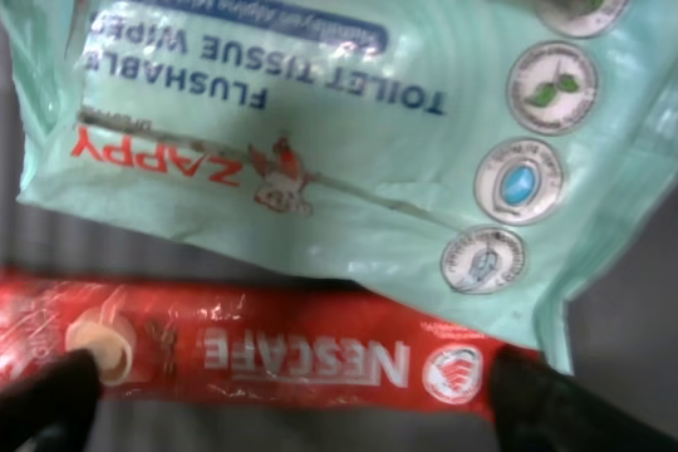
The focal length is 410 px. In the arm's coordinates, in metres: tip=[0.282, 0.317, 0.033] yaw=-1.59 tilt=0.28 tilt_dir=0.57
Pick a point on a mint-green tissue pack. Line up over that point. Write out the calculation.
Mint-green tissue pack: at (425, 148)
Spot straight below the gripper: (292, 368)
Error right in the picture ≈ 0.025 m
Error up in the picture ≈ 0.052 m
Picture right, in the arm's axes = (cos(yaw), sin(yaw)) = (cos(-1.59), sin(-1.59)) = (-0.019, -1.000)
Picture up, in the arm's axes = (-sin(yaw), cos(yaw)) = (1.000, -0.019)
Move = error right × picture right + error up × picture up = 0.025 × (-0.019, -1.000) + 0.052 × (1.000, -0.019) = (0.052, -0.026) m
Goal = tip + move = (0.282, 0.317) + (0.052, -0.026) = (0.334, 0.291) m
Distance to move = √(0.052² + (-0.026)²) = 0.058 m
Lined up before moving (within 0.02 m)? 0.058 ≥ 0.02, so no
